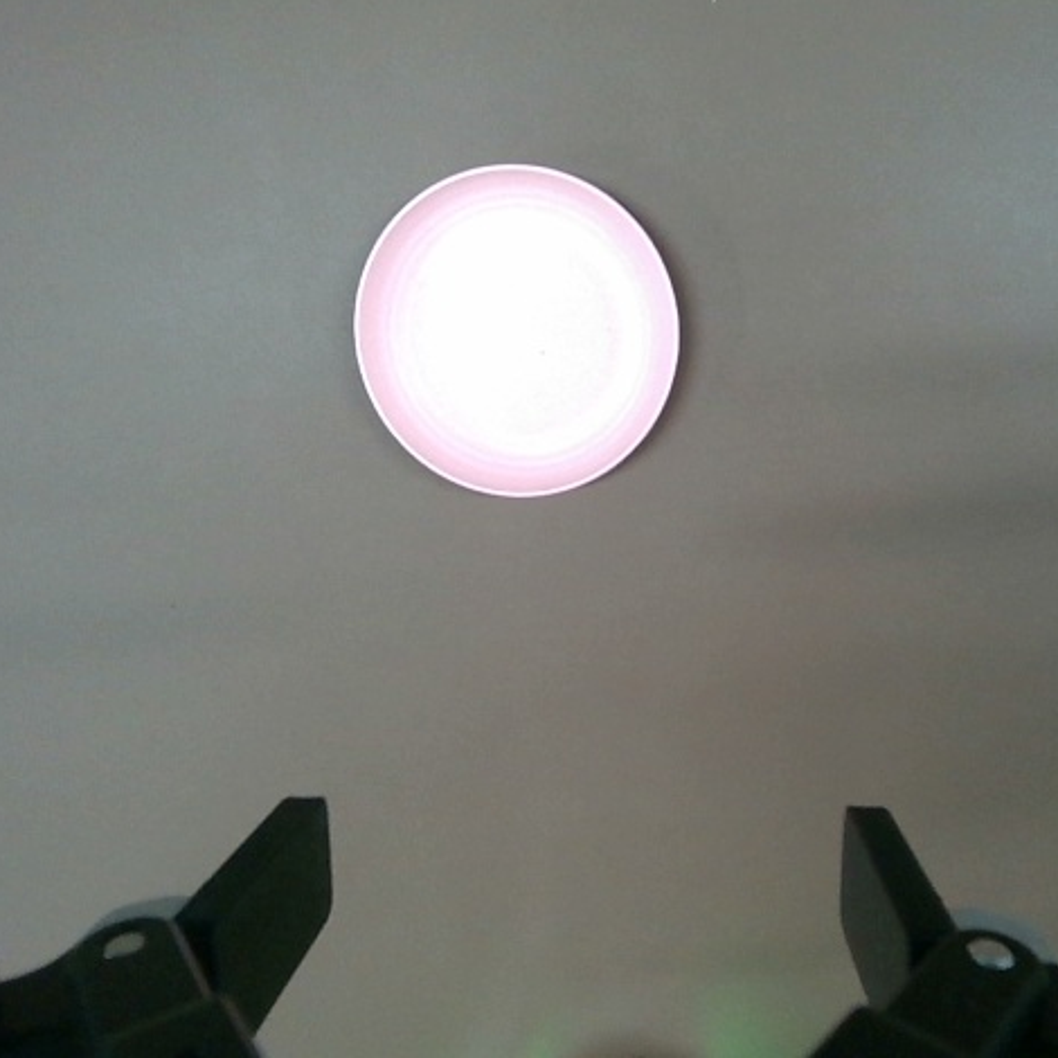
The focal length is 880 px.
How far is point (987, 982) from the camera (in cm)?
9.9
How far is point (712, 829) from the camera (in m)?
0.631
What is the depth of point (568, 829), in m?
0.633
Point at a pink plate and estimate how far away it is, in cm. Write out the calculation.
Location: (516, 320)
Edge pixels: (399, 212), (633, 446)
Span in pixels = sqrt((633 - 399)**2 + (446 - 212)**2) = 331 px
True span ~ 19.9 cm
Depth = focal length * true span / span in pixels = 880 * 19.9 / 331 = 52.9 cm
